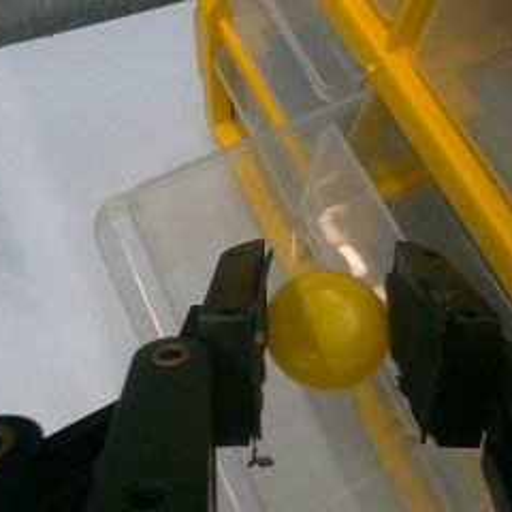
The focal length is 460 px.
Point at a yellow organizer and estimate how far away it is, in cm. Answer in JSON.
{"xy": [461, 171], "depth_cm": 12.8}
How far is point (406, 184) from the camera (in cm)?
23.3
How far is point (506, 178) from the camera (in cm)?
12.3
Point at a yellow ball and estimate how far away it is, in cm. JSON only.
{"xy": [327, 331], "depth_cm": 8.4}
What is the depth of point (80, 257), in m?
0.322
